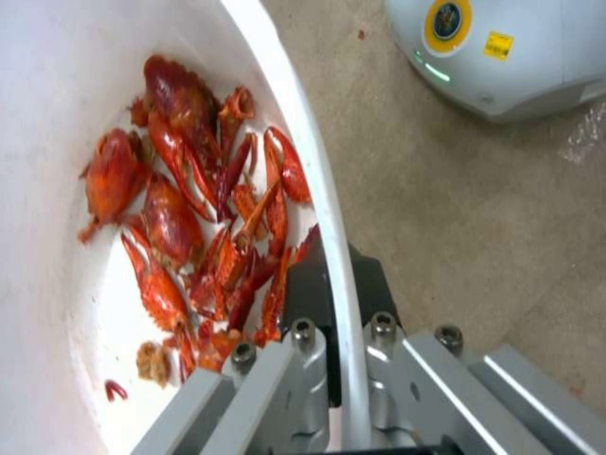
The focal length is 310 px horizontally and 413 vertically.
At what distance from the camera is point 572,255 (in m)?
0.706

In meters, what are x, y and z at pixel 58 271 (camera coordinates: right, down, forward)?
(-0.155, 0.021, 0.192)

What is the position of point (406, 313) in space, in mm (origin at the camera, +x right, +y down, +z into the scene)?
(297, 186, 889)

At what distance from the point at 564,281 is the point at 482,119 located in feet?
1.139

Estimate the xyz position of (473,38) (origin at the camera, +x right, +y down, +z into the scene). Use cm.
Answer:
(31.6, -26.4, 57.0)

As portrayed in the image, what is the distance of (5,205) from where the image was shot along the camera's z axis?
16.8cm

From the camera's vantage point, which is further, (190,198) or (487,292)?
(487,292)

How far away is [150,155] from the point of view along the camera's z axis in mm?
185

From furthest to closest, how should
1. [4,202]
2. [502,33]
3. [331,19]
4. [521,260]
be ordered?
[331,19], [521,260], [502,33], [4,202]

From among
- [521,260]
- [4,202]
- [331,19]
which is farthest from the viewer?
[331,19]

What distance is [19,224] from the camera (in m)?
0.175

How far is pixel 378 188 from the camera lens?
3.083 ft

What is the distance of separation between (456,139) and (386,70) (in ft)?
0.856

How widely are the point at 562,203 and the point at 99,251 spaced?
2.956ft

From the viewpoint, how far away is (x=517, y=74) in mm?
564

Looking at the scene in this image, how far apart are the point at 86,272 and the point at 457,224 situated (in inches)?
33.02

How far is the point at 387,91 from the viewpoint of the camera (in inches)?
36.58

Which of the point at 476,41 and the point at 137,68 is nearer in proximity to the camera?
the point at 137,68

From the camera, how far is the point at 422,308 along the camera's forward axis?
0.869 m

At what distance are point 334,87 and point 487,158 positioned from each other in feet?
1.595

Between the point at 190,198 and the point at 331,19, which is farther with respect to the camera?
the point at 331,19

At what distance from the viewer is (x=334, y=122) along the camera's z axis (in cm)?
102.1

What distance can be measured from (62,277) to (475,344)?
882 mm
